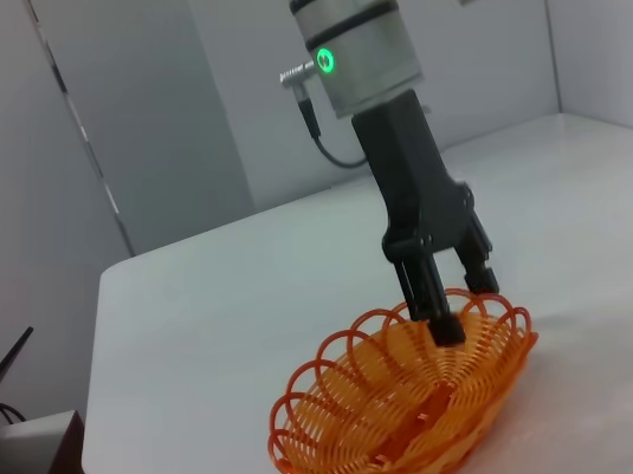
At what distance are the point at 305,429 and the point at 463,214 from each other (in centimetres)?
15.6

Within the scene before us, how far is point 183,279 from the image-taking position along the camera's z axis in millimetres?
732

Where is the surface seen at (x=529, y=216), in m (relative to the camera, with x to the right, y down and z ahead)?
(0.188, -0.018, 0.639)

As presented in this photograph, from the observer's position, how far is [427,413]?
42.2cm

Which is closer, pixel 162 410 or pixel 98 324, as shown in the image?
pixel 162 410

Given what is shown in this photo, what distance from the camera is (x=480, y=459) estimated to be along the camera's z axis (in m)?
0.380

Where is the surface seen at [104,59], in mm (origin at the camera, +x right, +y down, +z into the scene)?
(-318, -266, 1079)

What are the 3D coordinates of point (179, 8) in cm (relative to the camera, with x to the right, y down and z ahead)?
(-20.4, -33.9, 107.1)

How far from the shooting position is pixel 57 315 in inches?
47.19

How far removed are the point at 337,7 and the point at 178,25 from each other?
0.768m

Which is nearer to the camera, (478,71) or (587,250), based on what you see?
(587,250)

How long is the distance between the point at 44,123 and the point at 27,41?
0.393 feet

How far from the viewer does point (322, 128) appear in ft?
2.811

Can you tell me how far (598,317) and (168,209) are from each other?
32.69 inches

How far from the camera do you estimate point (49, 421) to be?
905 millimetres

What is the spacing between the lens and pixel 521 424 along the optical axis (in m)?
0.396

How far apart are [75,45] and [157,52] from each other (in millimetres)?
120

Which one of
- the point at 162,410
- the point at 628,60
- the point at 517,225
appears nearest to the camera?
the point at 162,410

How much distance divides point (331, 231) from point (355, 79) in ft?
1.222

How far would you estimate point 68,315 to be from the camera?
47.38 inches

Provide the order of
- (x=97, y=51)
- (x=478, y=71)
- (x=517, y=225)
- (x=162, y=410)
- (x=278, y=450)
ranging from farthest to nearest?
(x=97, y=51)
(x=478, y=71)
(x=517, y=225)
(x=162, y=410)
(x=278, y=450)

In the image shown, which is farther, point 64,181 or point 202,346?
point 64,181

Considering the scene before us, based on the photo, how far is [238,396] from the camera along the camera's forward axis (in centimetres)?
49.9
